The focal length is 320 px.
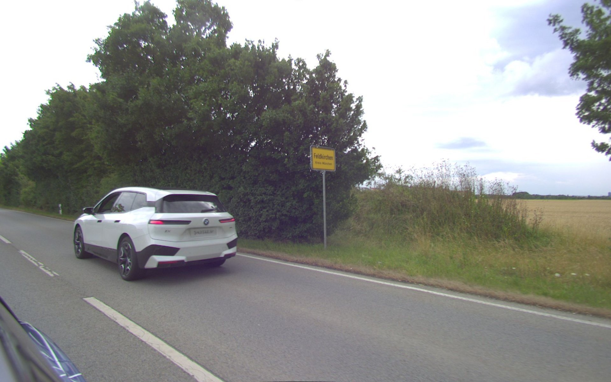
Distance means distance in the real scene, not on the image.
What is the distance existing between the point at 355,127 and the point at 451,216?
5840 mm

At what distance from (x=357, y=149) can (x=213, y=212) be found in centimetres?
651

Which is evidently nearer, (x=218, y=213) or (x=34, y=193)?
(x=218, y=213)

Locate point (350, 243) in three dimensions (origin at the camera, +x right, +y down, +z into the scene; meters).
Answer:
(2.01, 2.08, 12.77)

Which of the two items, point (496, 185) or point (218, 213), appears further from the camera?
point (496, 185)

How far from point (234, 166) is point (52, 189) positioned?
90.7ft

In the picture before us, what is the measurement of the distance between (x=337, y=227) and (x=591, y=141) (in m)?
7.27

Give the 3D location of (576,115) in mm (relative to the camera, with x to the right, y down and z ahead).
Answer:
(4881, -1281, 5614)

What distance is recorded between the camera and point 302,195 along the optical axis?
1080cm

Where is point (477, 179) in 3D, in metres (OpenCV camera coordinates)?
(7.65, -0.45, 13.76)

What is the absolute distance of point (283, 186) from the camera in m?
10.9

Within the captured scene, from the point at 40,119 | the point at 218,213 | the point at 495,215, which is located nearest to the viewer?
the point at 218,213

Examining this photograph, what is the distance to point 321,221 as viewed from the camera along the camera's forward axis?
34.3 ft

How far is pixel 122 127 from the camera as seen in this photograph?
1390cm

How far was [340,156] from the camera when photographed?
1017 centimetres

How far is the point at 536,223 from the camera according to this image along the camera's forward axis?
12.5 meters

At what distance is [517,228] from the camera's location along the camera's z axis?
454 inches

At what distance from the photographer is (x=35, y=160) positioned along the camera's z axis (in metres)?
27.6

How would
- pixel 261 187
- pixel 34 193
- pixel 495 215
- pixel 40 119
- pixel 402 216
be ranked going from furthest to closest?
pixel 34 193
pixel 40 119
pixel 402 216
pixel 495 215
pixel 261 187

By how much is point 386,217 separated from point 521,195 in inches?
199

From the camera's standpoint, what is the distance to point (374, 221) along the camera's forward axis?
1438 centimetres

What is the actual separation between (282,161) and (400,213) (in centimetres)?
567

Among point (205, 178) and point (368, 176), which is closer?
point (368, 176)
